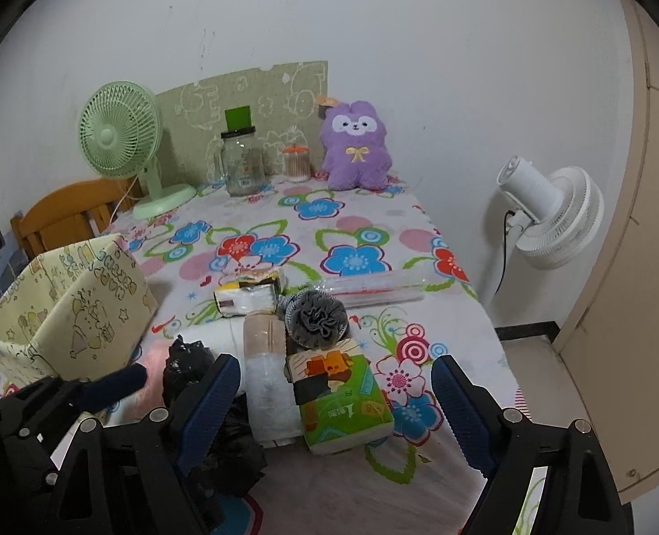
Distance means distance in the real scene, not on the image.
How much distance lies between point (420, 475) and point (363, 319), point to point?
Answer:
0.144 m
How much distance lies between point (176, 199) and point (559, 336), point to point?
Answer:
1.547 m
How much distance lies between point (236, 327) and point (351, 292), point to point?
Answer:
0.101 m
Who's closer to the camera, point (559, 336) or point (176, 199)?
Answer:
Point (176, 199) sits closer.
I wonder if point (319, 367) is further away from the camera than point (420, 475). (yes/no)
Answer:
Yes.
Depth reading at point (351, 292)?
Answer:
Approximately 0.236 m.
